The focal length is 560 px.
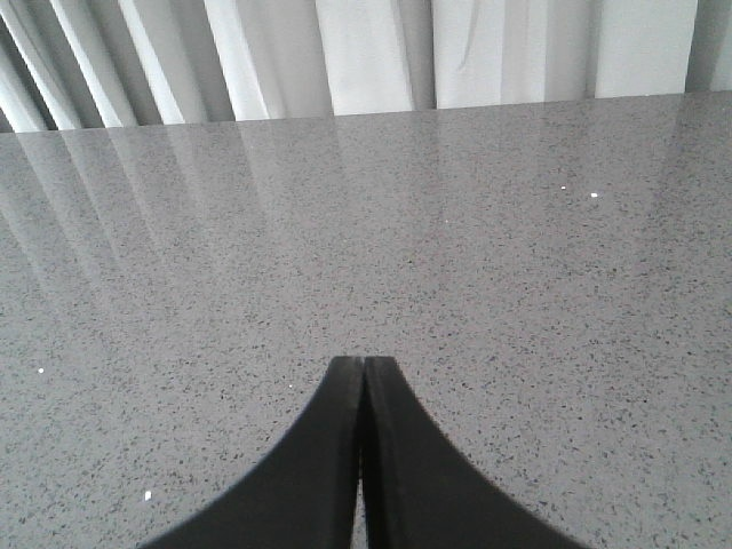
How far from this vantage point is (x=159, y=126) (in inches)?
30.23

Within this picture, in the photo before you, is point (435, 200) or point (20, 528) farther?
point (435, 200)

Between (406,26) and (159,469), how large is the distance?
537mm

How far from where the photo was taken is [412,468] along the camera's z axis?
74mm

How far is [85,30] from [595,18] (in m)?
0.610

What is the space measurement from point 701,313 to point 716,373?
5.2 cm

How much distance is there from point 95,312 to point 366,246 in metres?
0.230

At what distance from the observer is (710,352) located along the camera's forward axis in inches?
13.82

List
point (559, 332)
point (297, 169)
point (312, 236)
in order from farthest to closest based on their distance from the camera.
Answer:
point (297, 169) > point (312, 236) > point (559, 332)

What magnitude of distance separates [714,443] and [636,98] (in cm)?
45.6

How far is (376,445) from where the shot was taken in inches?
3.37

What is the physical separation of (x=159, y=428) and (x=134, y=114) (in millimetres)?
569

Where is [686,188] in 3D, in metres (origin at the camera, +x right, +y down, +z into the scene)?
(0.282, -0.063, 0.494)

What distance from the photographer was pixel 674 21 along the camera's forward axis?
0.599 m

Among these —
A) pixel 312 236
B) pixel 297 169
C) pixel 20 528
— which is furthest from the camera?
pixel 297 169

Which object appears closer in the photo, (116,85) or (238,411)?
(238,411)

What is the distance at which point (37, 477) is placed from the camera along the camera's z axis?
1.132 feet

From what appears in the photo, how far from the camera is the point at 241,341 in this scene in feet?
1.359

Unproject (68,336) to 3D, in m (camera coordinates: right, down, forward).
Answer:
(-0.231, 0.060, 0.446)

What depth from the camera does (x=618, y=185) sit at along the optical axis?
51.1 cm

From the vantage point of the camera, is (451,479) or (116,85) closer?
(451,479)

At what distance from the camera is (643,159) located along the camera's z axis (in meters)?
0.541

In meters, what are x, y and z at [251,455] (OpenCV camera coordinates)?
(-0.066, 0.116, 0.336)
